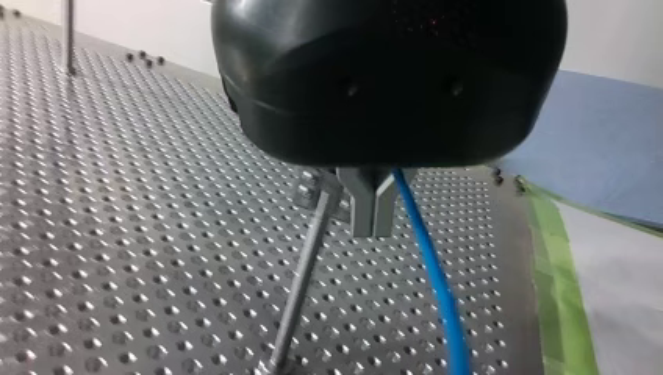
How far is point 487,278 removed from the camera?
0.395 m

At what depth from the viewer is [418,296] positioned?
13.85 inches

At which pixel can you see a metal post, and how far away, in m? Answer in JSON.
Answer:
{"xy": [305, 264], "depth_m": 0.222}

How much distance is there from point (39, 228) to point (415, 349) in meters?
0.251

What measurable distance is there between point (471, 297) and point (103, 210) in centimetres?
28.0

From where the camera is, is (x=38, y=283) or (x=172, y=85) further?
(x=172, y=85)

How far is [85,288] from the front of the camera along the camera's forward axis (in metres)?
0.274

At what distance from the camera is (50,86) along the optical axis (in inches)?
20.12

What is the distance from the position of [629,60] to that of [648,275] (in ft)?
2.415

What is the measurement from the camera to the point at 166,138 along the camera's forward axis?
1.556 feet

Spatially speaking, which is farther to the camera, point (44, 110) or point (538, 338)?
point (44, 110)

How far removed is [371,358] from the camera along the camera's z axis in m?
0.283

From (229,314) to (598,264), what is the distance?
14.96 inches

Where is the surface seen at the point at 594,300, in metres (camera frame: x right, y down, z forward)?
(0.225, 0.086, 0.416)

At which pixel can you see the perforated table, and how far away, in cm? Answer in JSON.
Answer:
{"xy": [118, 194], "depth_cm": 36.4}

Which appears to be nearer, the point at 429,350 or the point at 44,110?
the point at 429,350

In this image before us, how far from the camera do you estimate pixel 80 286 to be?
0.273 meters

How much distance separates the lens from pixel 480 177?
60.8 cm

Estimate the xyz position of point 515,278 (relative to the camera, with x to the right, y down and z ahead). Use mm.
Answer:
(152, 66, 407)
